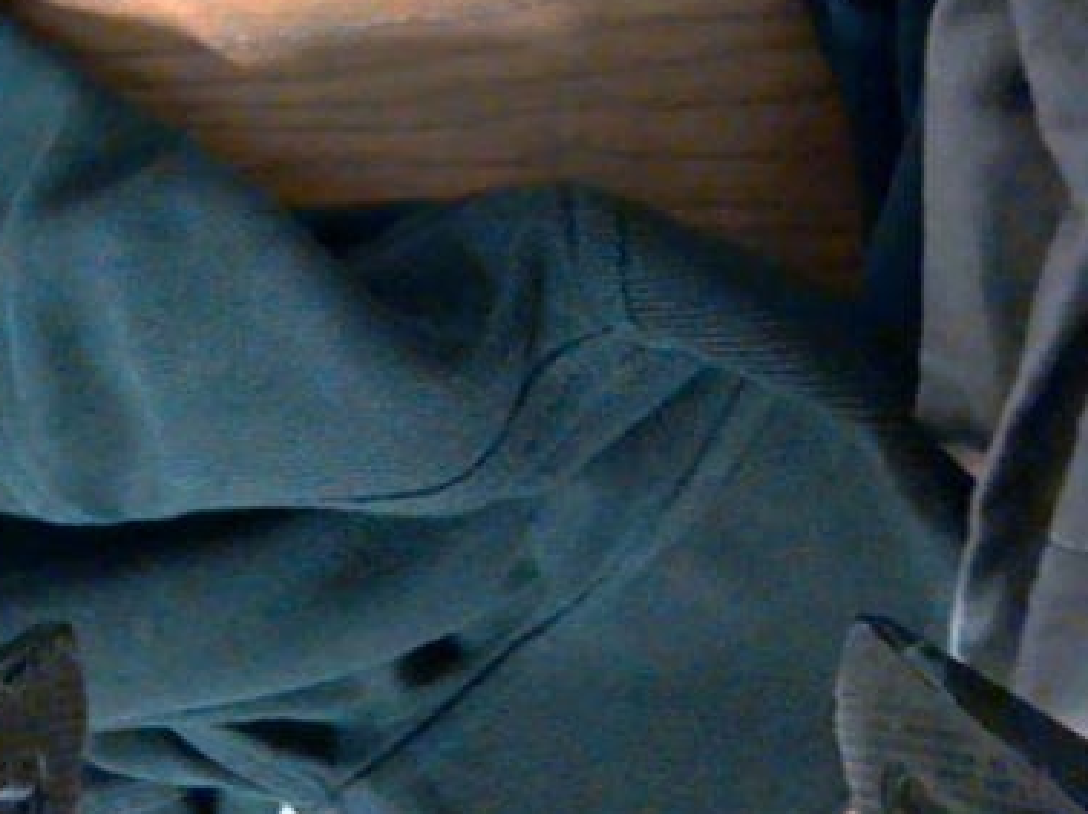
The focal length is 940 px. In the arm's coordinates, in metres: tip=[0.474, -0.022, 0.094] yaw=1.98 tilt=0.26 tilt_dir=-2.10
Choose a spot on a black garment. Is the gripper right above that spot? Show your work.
Black garment: pixel (459, 487)
Spot straight below the gripper: (524, 449)
Error right in the image ≈ -0.012 m
Error up in the image ≈ -0.007 m
Image right, in the arm's axes = (cos(yaw), sin(yaw)) = (cos(1.98), sin(1.98)) = (-0.398, 0.917)
Image up, in the arm's axes = (-sin(yaw), cos(yaw)) = (-0.917, -0.398)
Move = error right · image right + error up · image up = -0.012 · (-0.398, 0.917) + (-0.007) · (-0.917, -0.398) = (0.011, -0.008) m
Goal = tip + move = (0.474, -0.022) + (0.011, -0.008) = (0.485, -0.030) m
Length of the move = √(0.011² + (-0.008)²) = 0.014 m
Lined up (within 0.02 m)? 0.014 < 0.02, so yes
